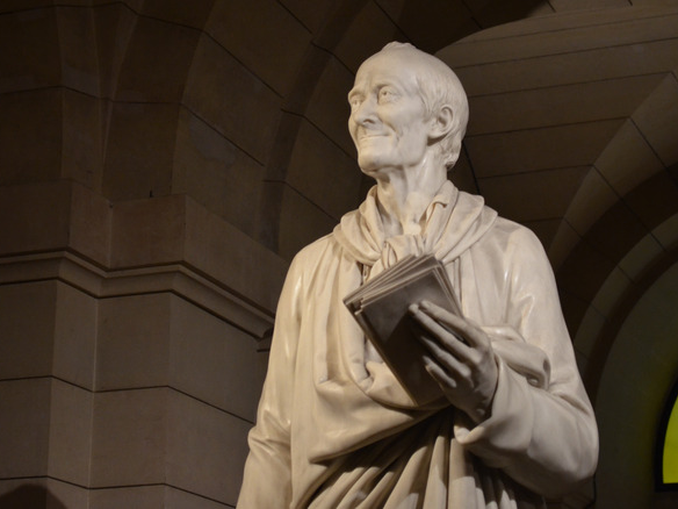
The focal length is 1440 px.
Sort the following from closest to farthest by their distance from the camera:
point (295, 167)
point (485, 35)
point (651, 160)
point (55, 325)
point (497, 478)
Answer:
point (497, 478), point (55, 325), point (295, 167), point (485, 35), point (651, 160)

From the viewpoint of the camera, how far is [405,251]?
3534 mm

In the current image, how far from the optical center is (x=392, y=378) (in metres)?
3.42

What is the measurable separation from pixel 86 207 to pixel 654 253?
706 centimetres

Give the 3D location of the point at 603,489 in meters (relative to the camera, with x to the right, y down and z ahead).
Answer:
(2.21, 1.96, 12.03)

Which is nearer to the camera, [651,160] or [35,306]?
[35,306]

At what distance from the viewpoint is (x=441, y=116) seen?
3821mm

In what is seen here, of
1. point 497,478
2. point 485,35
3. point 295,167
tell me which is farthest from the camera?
point 485,35

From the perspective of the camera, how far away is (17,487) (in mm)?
5885

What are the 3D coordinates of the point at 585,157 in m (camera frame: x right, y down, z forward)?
(1.82, -0.72, 10.65)

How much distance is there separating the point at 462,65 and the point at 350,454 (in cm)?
673

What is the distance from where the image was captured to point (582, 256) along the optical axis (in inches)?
461

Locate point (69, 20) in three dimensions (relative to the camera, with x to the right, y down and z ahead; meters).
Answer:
(-1.25, -1.08, 6.66)

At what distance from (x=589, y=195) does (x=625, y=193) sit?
1.81 feet

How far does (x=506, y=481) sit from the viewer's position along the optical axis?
3.46 meters

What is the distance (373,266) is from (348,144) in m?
4.51

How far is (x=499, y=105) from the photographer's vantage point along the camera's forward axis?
10427 millimetres

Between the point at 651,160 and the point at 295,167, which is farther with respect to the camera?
the point at 651,160

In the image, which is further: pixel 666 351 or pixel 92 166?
pixel 666 351

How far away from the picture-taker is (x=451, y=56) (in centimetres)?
981

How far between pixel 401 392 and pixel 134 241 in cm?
330

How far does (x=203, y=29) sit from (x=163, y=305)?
1342 mm

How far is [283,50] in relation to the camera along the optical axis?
7343 mm
